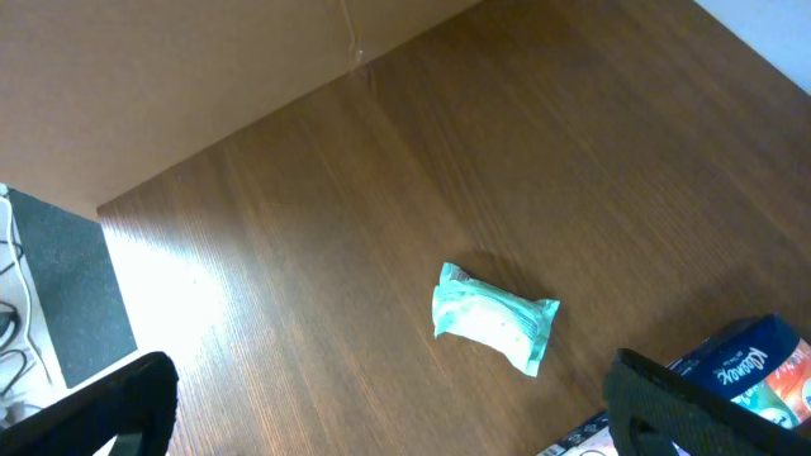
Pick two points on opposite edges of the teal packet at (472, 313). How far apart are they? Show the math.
True size ≈ 11.6 cm
Opposite edges: (432, 299), (548, 340)
Size in the image = √((548 - 432)² + (340 - 299)²) = 123 px
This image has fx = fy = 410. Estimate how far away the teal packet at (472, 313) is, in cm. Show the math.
Depth = focal length · true size / size in the image = 410 · 11.6 / 123 = 38.7 cm
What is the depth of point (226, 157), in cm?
52.8
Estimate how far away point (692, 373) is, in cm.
34.7
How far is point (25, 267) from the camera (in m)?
1.477
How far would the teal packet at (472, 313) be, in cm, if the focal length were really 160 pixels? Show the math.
Depth = focal length · true size / size in the image = 160 · 11.6 / 123 = 15.1 cm
